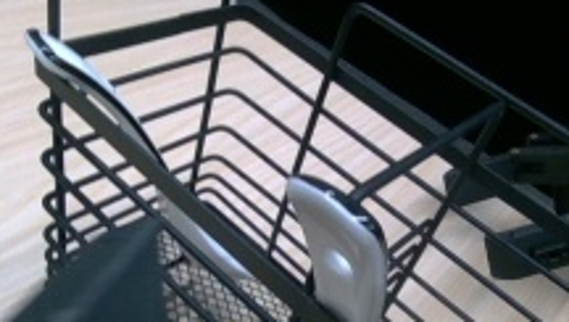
How much distance separates the camera from pixel x=227, y=43 in centimetres? A rough figure will do. Number only. -> 45
Is it pixel x=51, y=120 or pixel x=272, y=267 that's closer to the camera? -> pixel x=272, y=267
Report the depth value at pixel x=233, y=106. I need it in centimetres. A rough figure will do. Number only. -> 39
